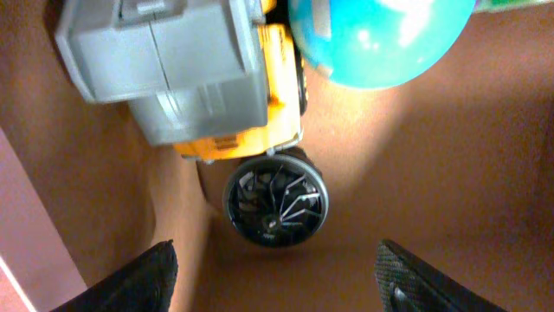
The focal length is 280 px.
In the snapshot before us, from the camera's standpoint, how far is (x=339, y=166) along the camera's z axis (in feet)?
0.523

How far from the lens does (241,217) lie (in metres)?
0.145

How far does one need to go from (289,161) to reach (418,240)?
0.342 feet

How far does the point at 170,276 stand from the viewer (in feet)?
0.314

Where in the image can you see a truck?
[217, 79]

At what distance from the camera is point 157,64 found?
0.209 ft

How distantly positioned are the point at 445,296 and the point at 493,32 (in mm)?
120

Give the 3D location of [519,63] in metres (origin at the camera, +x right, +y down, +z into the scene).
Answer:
(0.110, -0.043, 0.128)

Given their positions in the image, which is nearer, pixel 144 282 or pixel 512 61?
pixel 144 282

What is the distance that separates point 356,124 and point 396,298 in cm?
8.7

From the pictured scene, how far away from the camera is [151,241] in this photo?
0.110 m

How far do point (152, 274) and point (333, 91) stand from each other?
0.355ft

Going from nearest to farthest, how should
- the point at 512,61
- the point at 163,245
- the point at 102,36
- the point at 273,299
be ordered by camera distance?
1. the point at 102,36
2. the point at 163,245
3. the point at 512,61
4. the point at 273,299

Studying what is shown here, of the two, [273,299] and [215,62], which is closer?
[215,62]

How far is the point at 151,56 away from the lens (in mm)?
63

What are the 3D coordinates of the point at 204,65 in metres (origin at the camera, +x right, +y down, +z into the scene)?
(-0.017, -0.021, 0.064)

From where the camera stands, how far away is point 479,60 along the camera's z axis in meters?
0.128

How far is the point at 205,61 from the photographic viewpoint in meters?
0.063
